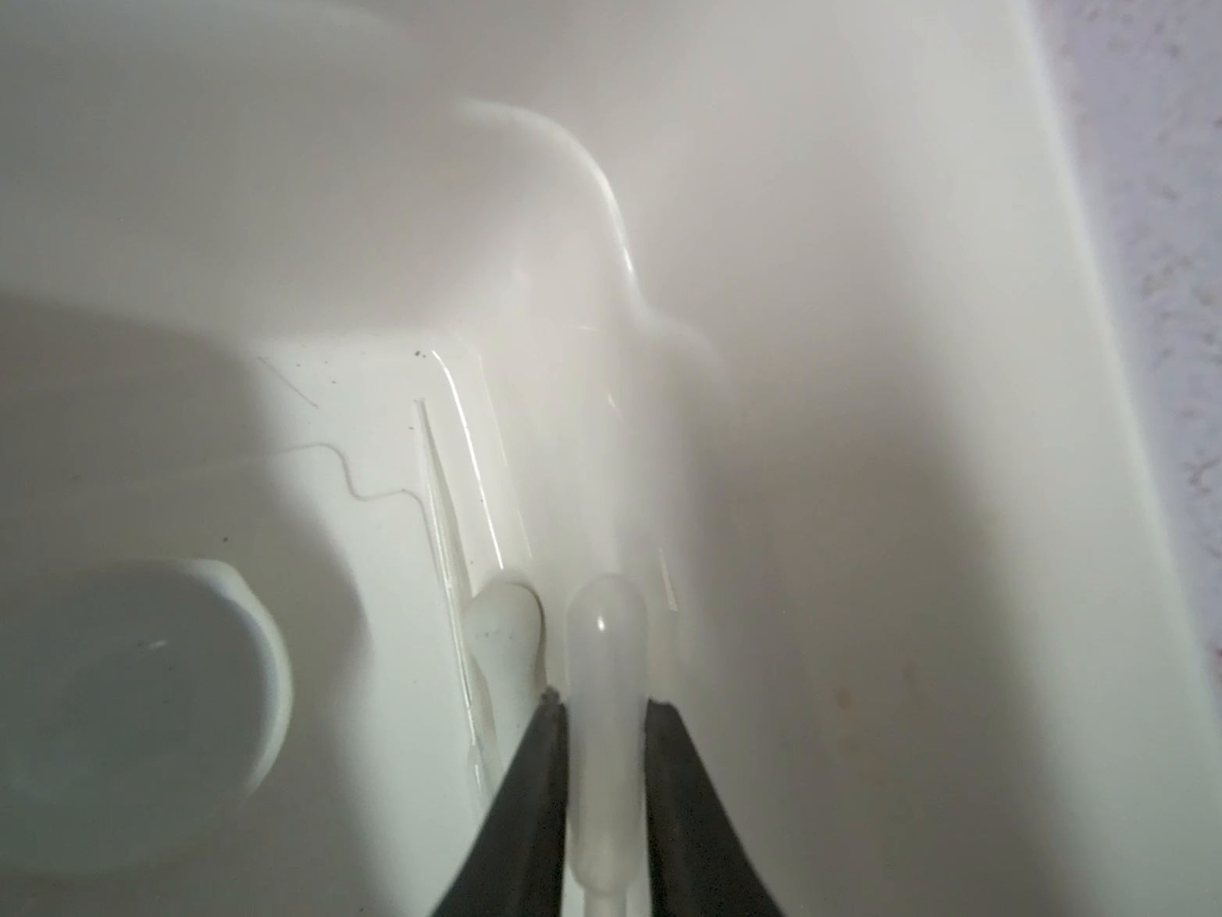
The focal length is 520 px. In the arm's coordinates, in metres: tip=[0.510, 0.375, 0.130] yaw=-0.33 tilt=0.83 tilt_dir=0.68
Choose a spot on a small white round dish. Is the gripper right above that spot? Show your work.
Small white round dish: at (115, 707)
Spot straight below the gripper: (451, 646)
Error right in the image ≈ -0.086 m
Error up in the image ≈ -0.007 m
Image right, in the arm's axes = (cos(yaw), sin(yaw)) = (cos(-0.33), sin(-0.33)) = (0.946, -0.324)
Image up, in the arm's axes = (-sin(yaw), cos(yaw)) = (0.324, 0.946)
Move = error right × image right + error up × image up = -0.086 × (0.946, -0.324) + (-0.007) × (0.324, 0.946) = (-0.084, 0.021) m
New position = tip + move = (0.510, 0.375) + (-0.084, 0.021) = (0.426, 0.396) m
Length of the move = √((-0.084)² + 0.021²) = 0.087 m
Lined up (within 0.02 m)? 0.087 ≥ 0.02, so no
